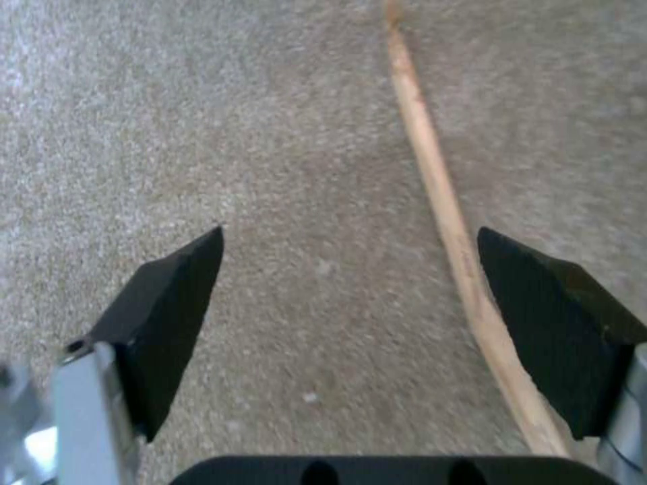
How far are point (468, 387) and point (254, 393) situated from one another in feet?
0.41

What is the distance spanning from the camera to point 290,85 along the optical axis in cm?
21.0

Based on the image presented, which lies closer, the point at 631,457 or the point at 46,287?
the point at 631,457

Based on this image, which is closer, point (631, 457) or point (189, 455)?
point (631, 457)

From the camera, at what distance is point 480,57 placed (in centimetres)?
19.7

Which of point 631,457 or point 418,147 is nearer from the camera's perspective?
point 631,457

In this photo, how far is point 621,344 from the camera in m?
0.07

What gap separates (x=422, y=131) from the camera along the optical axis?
19.2 cm

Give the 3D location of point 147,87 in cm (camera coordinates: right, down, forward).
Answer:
(-12.1, -8.0, 22.3)

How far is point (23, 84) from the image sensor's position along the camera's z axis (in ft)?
0.77

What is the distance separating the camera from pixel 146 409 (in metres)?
0.08

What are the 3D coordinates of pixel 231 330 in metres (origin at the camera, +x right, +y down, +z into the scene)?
(-0.058, 0.041, 0.204)

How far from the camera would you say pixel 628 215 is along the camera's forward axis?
0.18 metres

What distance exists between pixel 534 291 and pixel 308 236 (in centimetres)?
12.8

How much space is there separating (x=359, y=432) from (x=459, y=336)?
7.1 centimetres

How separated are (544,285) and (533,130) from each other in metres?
0.13

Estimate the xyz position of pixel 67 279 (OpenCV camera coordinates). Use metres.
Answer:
(-0.175, 0.019, 0.221)

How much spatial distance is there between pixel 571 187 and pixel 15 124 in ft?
1.21

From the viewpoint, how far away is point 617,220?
0.18m

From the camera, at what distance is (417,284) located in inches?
7.58

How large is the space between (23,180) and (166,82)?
0.12m
